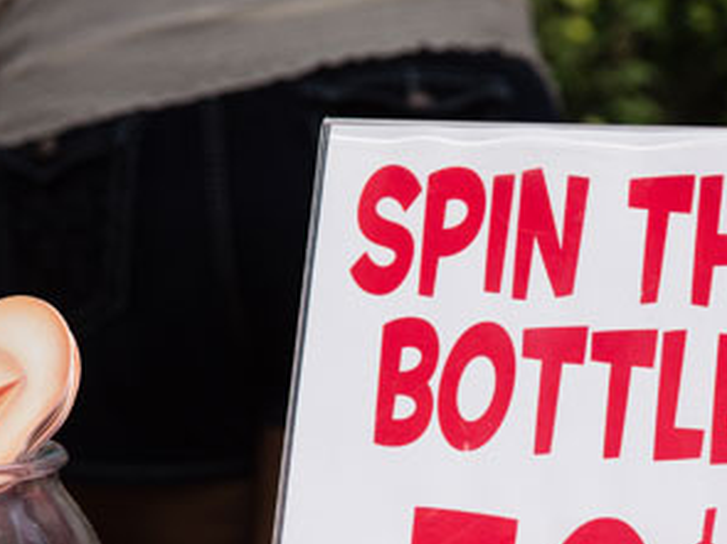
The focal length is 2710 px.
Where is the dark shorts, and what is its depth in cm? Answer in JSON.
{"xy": [198, 252], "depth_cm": 183.6}
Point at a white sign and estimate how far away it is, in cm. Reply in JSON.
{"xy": [558, 429], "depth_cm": 106.2}
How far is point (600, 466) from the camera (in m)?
1.055
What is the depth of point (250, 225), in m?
1.823
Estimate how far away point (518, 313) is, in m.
1.066
